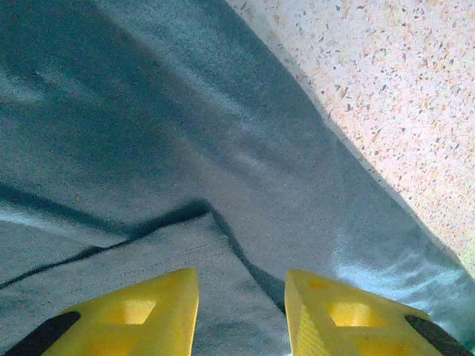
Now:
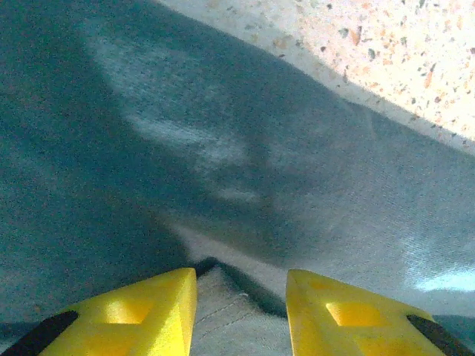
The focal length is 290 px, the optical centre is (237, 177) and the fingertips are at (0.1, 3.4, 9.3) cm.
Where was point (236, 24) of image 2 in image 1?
[280, 55]
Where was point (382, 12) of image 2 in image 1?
[361, 84]
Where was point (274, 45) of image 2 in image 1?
[296, 78]
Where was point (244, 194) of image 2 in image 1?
[251, 160]
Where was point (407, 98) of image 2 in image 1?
[359, 144]
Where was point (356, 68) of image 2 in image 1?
[337, 112]
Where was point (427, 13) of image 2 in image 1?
[384, 95]
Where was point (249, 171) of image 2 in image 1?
[260, 146]
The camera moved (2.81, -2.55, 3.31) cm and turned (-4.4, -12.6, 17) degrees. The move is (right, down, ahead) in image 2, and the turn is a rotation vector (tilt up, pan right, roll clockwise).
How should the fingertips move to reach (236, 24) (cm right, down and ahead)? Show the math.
Same point in image 1: (280, 55)
Lens distortion: small
Without the rotation = (280, 55) rotated by (4.4, 12.6, -17) degrees = (305, 4)
Parallax in x = 305 - 236 = 69 px
Pixels from centre = 305 - 237 = 68 px
Depth = (focal length * move right - pixels from centre * move ahead) / parallax = (290 * 2.81 - 68 * 3.31) / 69 = (814.9 - 225.08) / 69 = 589.82 / 69 = 8.5 cm
Right of the camera = (x - centre x) * depth / focal length = (236 - 237) * 8.5 / 290 = 0.0 cm
Down from the camera = (y - centre y) * depth / focal length = (24 - 177) * 8.5 / 290 = -4.5 cm
From the fingertips = (right, down, depth) - fingertips = (0.0, -4.5, 8.5) - (0.1, 3.4, 9.3) = (-0.1, -7.9, -0.8) cm
Would closing now pinch that exact spot? no
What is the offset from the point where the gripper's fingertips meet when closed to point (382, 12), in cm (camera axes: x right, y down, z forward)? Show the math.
Same point in image 1: (361, 84)
Lens distortion: small
Without the rotation = (361, 84) rotated by (4.4, 12.6, -17) degrees = (407, -2)
Parallax in x = 407 - 382 = 25 px
Pixels from centre = 407 - 237 = 170 px
Depth = (focal length * move right - pixels from centre * move ahead) / parallax = (290 * 2.81 - 170 * 3.31) / 25 = (814.9 - 562.7) / 25 = 252.2 / 25 = 10.1 cm
Right of the camera = (x - centre x) * depth / focal length = (382 - 237) * 10.1 / 290 = 5.0 cm
Down from the camera = (y - centre y) * depth / focal length = (12 - 177) * 10.1 / 290 = -5.7 cm
From the fingertips = (right, down, depth) - fingertips = (5.0, -5.7, 10.1) - (0.1, 3.4, 9.3) = (4.9, -9.1, 0.8) cm
Would closing now pinch that exact spot? no
